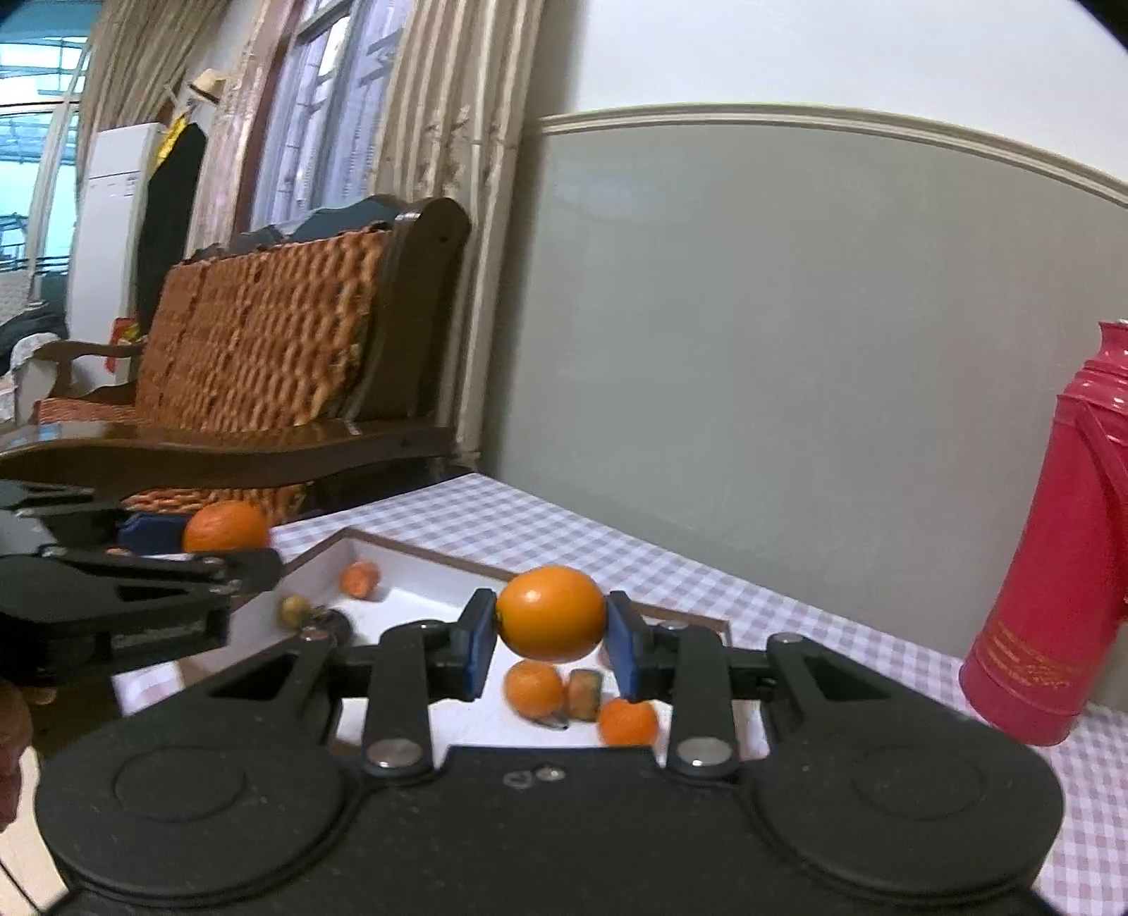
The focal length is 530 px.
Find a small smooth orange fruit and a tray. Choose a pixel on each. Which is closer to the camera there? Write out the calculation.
Small smooth orange fruit: at (550, 611), depth: about 12.8 cm
Tray: at (421, 583), depth: about 42.6 cm
Compare the depths: 12.8 < 42.6
Answer: small smooth orange fruit
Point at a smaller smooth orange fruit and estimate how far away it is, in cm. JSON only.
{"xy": [624, 723], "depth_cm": 28.6}
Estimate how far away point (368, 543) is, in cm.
43.1
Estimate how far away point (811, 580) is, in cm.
54.8
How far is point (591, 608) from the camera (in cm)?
13.1
